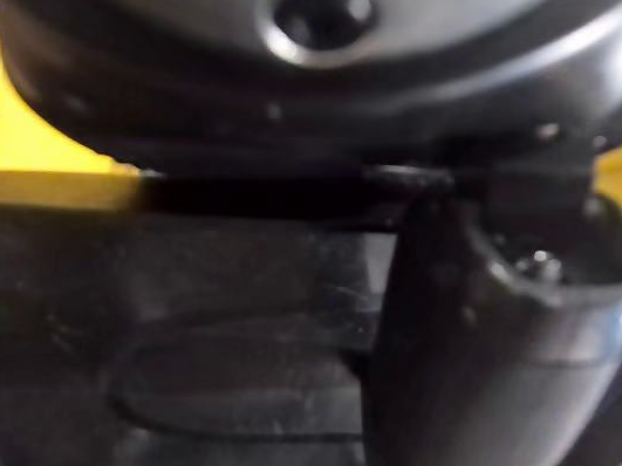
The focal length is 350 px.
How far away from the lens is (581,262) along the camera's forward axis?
0.134 ft

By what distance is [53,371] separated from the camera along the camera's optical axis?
90 mm

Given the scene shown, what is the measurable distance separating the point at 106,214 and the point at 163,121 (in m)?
0.026

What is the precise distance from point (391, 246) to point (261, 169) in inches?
1.23

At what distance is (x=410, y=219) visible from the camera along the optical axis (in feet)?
0.205

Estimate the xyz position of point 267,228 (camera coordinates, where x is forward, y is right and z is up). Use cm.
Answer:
(7.8, -0.9, 0.1)

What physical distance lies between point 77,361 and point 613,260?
11.1cm

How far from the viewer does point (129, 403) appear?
3.73 inches

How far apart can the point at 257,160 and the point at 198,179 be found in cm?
1.6

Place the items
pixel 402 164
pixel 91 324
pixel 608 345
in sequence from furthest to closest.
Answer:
pixel 91 324, pixel 402 164, pixel 608 345

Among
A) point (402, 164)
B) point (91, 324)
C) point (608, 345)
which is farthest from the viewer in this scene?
point (91, 324)

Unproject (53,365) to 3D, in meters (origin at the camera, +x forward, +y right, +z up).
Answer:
(0.090, -0.067, -0.035)

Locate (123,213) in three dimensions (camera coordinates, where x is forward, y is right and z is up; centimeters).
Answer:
(7.0, -3.6, 0.4)

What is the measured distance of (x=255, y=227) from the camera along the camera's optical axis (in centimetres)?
7.8

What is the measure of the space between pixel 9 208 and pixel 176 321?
4.0 cm

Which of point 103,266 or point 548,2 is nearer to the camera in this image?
point 548,2

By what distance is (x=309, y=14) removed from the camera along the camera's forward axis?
1.65 inches

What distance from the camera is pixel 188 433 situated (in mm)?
102

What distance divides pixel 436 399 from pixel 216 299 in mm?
53

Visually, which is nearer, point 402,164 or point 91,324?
point 402,164

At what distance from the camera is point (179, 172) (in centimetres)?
6.9

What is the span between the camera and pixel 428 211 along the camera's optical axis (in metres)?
0.058

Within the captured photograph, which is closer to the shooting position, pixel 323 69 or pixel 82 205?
pixel 323 69
